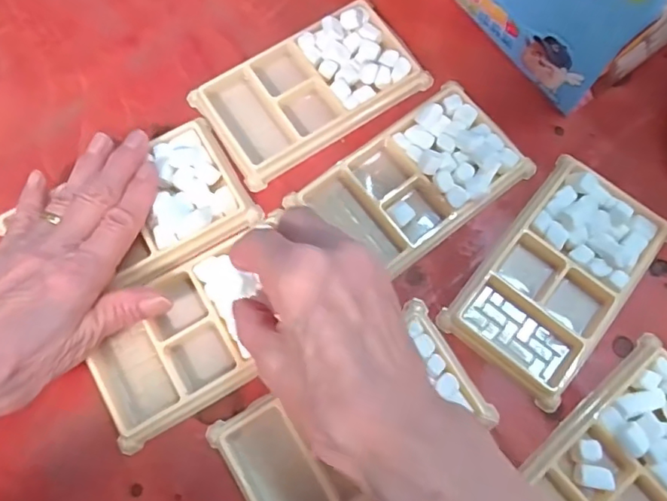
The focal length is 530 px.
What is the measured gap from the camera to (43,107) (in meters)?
0.350

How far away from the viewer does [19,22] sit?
0.367 m

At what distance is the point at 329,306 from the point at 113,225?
15.3 cm

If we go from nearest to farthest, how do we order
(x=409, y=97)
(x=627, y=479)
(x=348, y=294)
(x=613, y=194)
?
(x=348, y=294), (x=627, y=479), (x=613, y=194), (x=409, y=97)

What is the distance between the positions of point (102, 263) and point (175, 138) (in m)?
0.092

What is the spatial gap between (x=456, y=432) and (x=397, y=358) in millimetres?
35

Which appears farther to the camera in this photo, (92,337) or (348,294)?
(92,337)

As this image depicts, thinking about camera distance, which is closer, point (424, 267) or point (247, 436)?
point (247, 436)

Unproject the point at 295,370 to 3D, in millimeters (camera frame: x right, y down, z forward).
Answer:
(-14, 46, 205)

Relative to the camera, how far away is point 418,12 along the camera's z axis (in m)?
0.369

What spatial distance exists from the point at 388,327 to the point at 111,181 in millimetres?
184

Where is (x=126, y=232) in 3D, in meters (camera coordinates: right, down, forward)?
(-0.112, -0.010, 0.295)

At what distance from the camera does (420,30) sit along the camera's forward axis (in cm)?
36.6

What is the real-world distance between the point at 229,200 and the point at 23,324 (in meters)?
0.123

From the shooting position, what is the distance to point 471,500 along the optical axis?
183 mm

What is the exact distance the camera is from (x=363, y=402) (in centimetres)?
19.3

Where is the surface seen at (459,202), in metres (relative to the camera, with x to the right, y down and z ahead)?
(0.074, -0.028, 0.309)

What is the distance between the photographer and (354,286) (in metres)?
0.207

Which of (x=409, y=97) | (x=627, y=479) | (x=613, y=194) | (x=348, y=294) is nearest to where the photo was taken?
(x=348, y=294)

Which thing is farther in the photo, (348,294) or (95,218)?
(95,218)

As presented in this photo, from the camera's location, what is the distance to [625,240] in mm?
312

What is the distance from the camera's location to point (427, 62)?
14.13 inches

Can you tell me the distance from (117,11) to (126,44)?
2.7 centimetres
